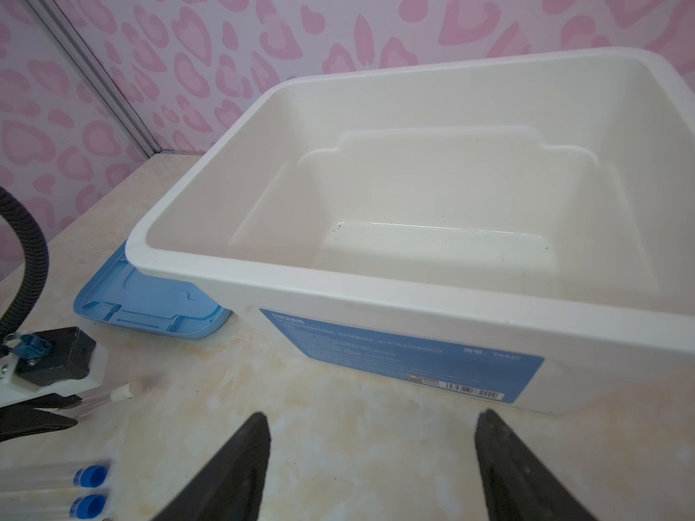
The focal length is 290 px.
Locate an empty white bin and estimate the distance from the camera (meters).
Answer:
(362, 289), 0.129 meters

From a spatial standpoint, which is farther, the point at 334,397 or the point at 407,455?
the point at 334,397

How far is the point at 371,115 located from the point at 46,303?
21.15 inches

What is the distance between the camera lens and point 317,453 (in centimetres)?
25.1

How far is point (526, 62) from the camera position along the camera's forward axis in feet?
0.735

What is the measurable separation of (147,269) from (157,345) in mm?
237

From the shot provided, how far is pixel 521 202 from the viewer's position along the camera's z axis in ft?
0.993

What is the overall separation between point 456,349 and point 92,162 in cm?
84.5

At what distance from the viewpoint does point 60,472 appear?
11.88 inches

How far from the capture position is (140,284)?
0.434 m

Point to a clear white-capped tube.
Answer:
(129, 390)

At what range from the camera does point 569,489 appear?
19.4 centimetres

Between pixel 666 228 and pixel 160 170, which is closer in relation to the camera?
pixel 666 228

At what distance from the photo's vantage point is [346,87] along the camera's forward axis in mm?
289

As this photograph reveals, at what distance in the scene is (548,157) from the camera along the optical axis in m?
0.261

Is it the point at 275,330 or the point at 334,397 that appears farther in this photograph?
the point at 334,397

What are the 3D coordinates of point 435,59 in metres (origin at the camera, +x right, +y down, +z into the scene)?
(0.120, -0.252, 0.381)

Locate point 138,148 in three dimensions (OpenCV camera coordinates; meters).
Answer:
(-0.507, -0.256, 0.756)

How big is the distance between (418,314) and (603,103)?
243mm
